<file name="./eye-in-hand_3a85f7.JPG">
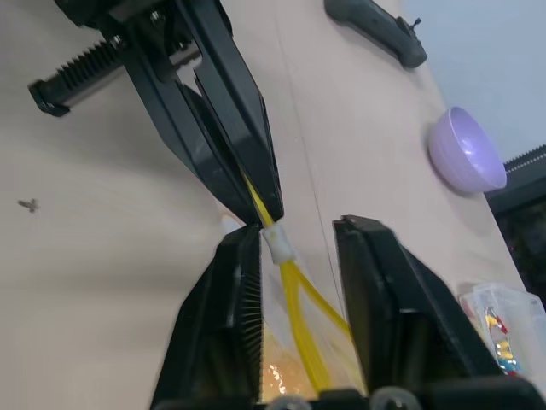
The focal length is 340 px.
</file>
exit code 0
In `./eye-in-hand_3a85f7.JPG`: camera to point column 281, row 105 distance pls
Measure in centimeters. It's 32.9 cm away.
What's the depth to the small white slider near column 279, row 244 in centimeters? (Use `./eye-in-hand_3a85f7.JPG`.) I'd estimate 10.3 cm.
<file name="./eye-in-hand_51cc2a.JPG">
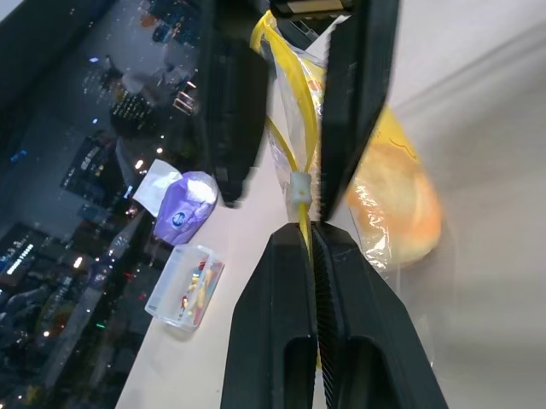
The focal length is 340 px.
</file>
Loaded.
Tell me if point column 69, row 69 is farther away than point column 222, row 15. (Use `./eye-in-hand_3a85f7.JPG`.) yep
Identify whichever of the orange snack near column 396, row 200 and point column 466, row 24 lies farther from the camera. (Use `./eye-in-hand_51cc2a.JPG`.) point column 466, row 24
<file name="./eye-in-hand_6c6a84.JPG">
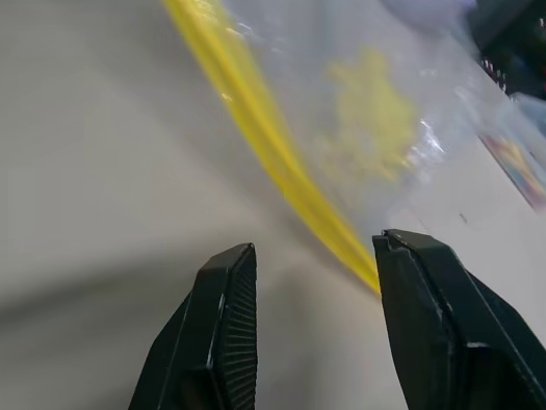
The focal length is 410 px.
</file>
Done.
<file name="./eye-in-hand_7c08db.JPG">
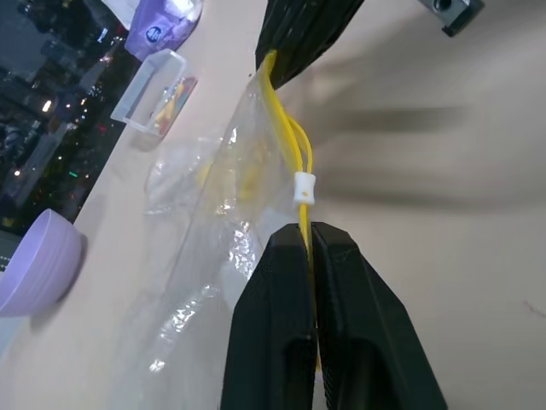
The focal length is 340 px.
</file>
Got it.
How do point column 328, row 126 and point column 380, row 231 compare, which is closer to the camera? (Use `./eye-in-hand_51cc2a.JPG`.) That's point column 328, row 126.
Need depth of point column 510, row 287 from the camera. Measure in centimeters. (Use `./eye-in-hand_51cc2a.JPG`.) I'd say 15.0 cm.
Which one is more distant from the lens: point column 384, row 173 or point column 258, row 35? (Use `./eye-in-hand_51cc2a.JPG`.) Point column 384, row 173 is more distant.
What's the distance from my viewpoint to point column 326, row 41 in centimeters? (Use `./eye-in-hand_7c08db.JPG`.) I'd estimate 13.4 cm.
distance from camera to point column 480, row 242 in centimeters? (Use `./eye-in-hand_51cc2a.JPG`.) Estimated at 17.1 cm.
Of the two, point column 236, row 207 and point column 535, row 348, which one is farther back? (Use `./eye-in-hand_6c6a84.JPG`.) That's point column 236, row 207.
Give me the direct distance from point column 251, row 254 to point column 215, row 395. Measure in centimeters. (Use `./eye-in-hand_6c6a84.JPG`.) Looks like 3.9 cm.
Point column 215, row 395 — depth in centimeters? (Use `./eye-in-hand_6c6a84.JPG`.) Roughly 6.3 cm from the viewpoint.
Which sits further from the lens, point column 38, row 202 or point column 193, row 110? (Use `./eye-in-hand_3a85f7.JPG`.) Point column 38, row 202 is the farther one.
